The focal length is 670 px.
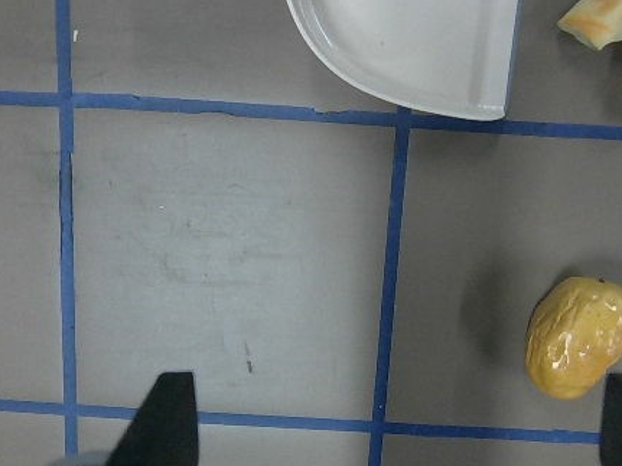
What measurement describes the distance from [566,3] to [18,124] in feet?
1.317

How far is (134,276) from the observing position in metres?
0.498

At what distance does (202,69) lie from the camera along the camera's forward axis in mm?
482

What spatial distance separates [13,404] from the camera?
0.510m

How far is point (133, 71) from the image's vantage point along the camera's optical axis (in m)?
0.484

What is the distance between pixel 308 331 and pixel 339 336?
2.4 cm

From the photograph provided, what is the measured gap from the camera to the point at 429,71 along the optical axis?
1.511 ft

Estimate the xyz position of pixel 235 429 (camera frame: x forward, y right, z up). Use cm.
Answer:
(50.4, -5.6, -14.8)

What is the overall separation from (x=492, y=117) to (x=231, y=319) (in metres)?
0.237

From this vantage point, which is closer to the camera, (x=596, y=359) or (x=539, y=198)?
(x=596, y=359)

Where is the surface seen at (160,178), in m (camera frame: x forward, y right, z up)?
(0.491, -0.109, 0.040)

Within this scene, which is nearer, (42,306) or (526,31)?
(526,31)

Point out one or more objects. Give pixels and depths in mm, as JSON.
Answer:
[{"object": "golden-yellow roll", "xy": [580, 338], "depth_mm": 447}]

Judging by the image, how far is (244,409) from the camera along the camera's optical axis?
19.80 inches

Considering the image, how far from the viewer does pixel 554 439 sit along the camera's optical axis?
0.496 meters

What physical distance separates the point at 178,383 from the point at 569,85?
1.380 feet

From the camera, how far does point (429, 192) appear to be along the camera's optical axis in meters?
0.482
